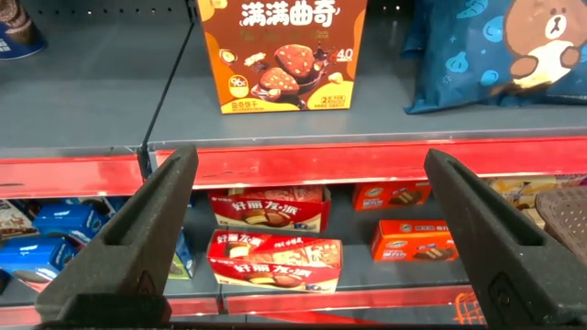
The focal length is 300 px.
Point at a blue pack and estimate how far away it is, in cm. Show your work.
Pixel: (74, 221)
Edges: (67, 235), (74, 205)
Apparent size = √((74 − 67)² + (235 − 205)²) = 31 px
True size ≈ 5.9 cm
Depth = focal length × true size / apparent size = 300 × 5.9 / 31 = 57.1 cm
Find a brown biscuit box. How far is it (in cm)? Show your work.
Pixel: (284, 44)
Edges: (209, 56), (358, 56)
Apparent size = 358 − 209 = 149 px
True size ≈ 13.4 cm
Depth = focal length × true size / apparent size = 300 × 13.4 / 149 = 27.0 cm
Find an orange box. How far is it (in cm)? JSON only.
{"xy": [408, 239], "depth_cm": 59.0}
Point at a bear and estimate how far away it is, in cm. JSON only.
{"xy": [545, 28], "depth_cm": 25.7}
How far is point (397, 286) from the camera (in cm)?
61.1
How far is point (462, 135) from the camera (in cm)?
29.4
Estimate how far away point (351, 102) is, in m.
0.329
